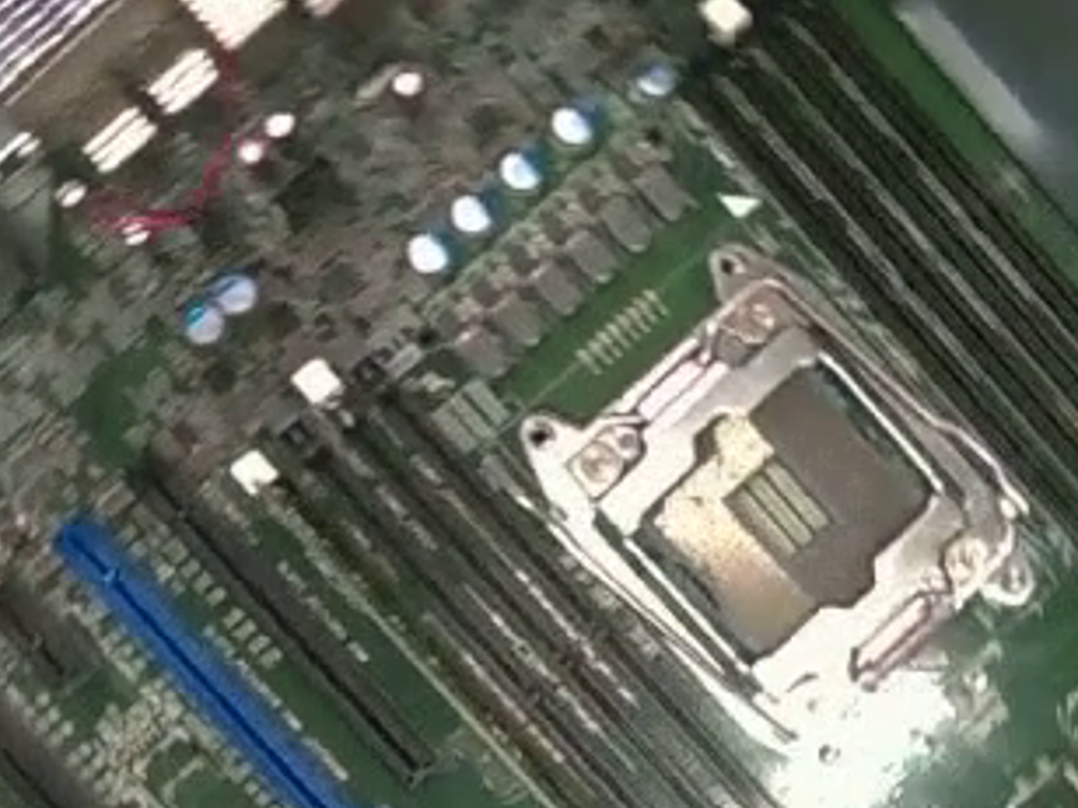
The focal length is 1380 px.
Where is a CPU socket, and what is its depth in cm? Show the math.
Location: (775, 494)
Opposite edges: (652, 371), (921, 641)
Apparent size = sqrt((921 - 652)^2 + (641 - 371)^2) = 381 px
Physical size ≈ 8.3 cm
Distance from the camera = focal length * physical size / apparent size = 1380 * 8.3 / 381 = 30.1 cm
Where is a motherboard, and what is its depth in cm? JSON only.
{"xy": [551, 470], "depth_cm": 29.9}
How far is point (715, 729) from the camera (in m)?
0.30
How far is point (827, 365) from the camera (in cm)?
29.8
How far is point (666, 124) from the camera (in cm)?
30.2
